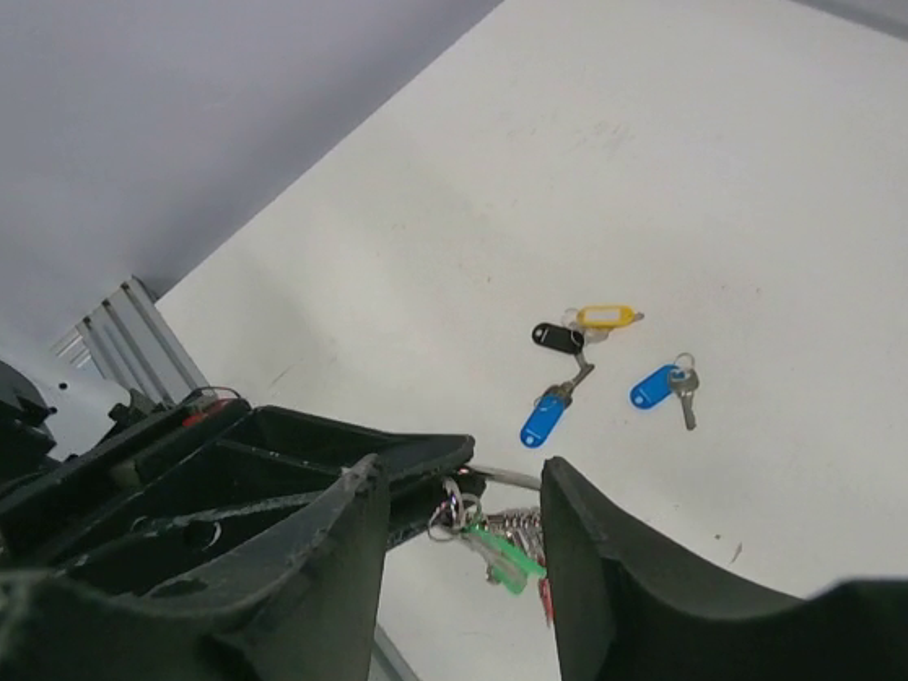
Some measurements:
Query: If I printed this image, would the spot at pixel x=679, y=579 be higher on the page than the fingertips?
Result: no
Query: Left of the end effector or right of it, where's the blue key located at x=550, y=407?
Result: right
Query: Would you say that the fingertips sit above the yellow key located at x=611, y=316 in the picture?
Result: no
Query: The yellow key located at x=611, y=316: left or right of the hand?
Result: right
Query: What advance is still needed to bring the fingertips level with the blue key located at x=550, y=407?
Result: roughly 9.7 inches
